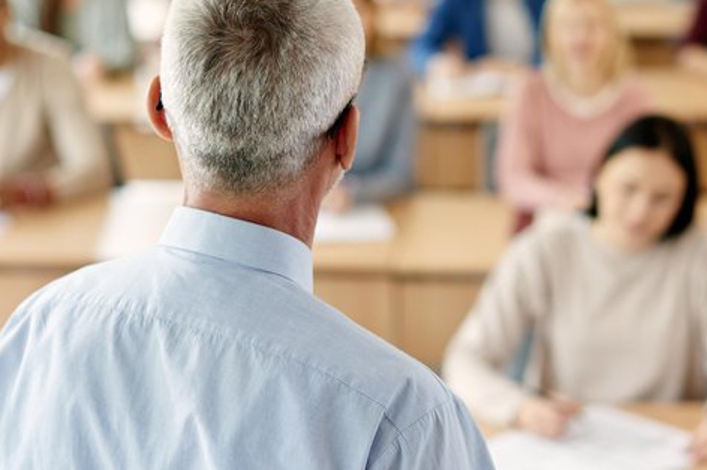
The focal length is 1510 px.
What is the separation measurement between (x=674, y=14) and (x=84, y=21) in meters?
2.55

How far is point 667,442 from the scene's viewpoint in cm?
257

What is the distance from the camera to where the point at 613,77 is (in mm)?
4212

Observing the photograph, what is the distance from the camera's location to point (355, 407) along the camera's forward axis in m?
1.20

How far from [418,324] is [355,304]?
0.55ft

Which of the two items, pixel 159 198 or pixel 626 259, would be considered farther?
pixel 159 198

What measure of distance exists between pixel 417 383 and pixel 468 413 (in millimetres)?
84

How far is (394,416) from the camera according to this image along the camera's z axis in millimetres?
1200

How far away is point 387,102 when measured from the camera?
420 cm

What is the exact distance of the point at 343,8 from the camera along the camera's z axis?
48.7 inches

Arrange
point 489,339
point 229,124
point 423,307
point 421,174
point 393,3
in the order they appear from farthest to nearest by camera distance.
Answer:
point 393,3, point 421,174, point 423,307, point 489,339, point 229,124

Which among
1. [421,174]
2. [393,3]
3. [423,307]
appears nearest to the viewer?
[423,307]

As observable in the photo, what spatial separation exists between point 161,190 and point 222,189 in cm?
310

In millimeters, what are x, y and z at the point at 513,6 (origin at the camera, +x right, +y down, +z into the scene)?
(602, -861, 5697)

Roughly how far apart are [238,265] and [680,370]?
1.90 m

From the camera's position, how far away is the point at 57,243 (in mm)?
3791

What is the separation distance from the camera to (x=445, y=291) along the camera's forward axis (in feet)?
12.1

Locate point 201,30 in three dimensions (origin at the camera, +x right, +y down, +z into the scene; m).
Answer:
(-0.12, -0.16, 1.21)

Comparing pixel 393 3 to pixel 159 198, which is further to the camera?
pixel 393 3

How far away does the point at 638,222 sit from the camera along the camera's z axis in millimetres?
2812

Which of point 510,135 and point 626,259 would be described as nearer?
point 626,259

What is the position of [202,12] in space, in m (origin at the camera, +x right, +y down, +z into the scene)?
(-0.12, -0.18, 1.22)

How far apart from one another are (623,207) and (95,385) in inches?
67.7
